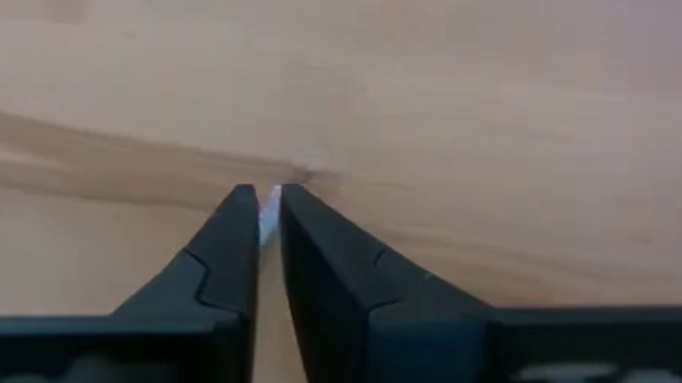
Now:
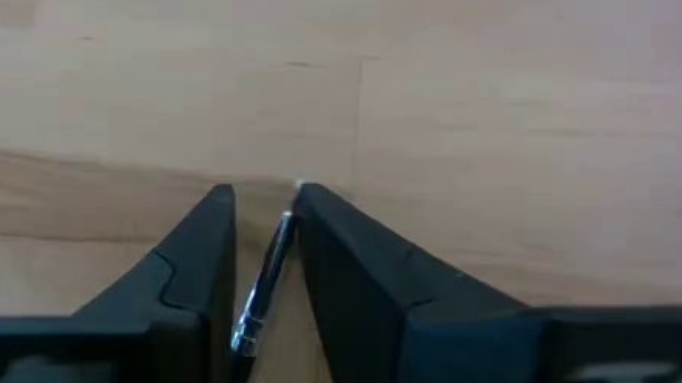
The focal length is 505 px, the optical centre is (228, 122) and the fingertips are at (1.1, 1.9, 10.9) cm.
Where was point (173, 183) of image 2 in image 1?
[197, 159]
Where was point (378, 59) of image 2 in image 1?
[380, 63]
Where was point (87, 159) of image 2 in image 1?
[127, 136]
